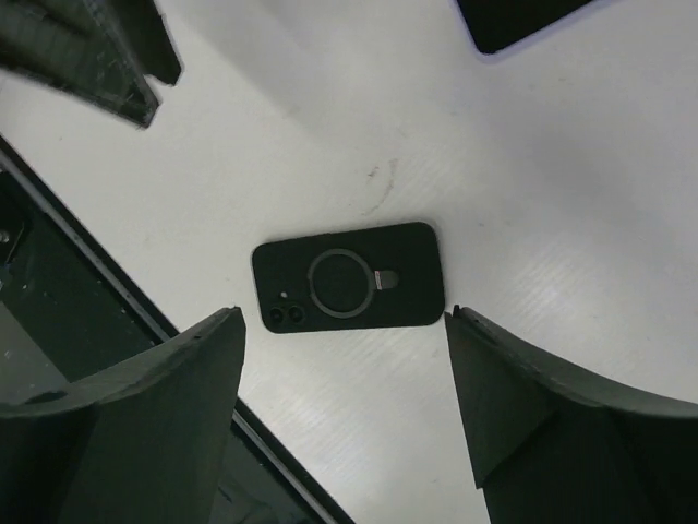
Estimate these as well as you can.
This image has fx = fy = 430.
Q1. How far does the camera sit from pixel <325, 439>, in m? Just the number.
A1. 0.364

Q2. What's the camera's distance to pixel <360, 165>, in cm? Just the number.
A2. 31.2

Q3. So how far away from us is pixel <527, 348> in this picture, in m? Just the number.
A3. 0.102

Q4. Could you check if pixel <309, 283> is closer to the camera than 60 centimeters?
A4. yes

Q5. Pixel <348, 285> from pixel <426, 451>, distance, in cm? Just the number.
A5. 14.5

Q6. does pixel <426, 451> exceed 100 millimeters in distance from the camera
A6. yes

